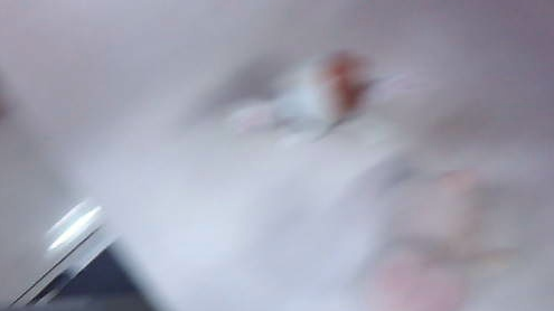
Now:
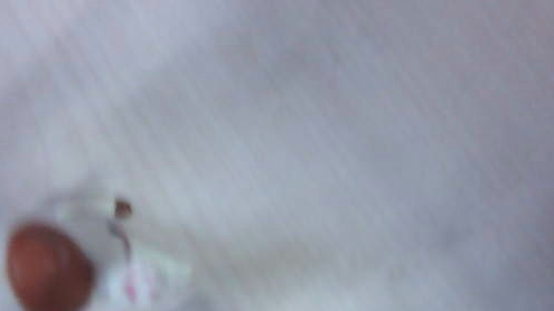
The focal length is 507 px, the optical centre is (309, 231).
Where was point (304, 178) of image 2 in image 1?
[470, 70]
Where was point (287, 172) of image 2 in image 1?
[457, 66]
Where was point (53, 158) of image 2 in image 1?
[294, 58]
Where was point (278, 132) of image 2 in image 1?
[452, 37]
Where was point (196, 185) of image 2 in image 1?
[390, 76]
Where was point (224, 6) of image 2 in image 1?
out of view
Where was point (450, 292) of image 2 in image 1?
out of view
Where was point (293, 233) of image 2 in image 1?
[460, 111]
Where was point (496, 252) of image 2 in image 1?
out of view
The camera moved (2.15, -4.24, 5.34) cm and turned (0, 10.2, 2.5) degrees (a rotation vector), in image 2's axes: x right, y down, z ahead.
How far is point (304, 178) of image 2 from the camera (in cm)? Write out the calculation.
Same point in image 1: (470, 70)
Lens distortion: small
With the camera's turn undone = (470, 70) rotated by (0, -10.2, -2.5) degrees = (368, 71)
Shift in y = 71 − 178 = -107 px
Pixels from centre = 71 − 231 = -160 px
Depth = (focal length × move down − pixels from centre × move ahead) / shift = (507 × (-4.24) − (-160) × 5.34) / (-107) = (-2149.68 − (-854.4)) / (-107) = -1295.28 / (-107) = 12.1 cm
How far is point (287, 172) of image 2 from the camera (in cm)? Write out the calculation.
Same point in image 1: (457, 66)
Lens distortion: small
With the camera's turn undone = (457, 66) rotated by (0, -10.2, -2.5) degrees = (356, 67)
Shift in y = 67 − 172 = -105 px
Pixels from centre = 67 − 231 = -164 px
Depth = (focal length × move down − pixels from centre × move ahead) / shift = (507 × (-4.24) − (-164) × 5.34) / (-105) = (-2149.68 − (-875.76)) / (-105) = -1273.92 / (-105) = 12.1 cm
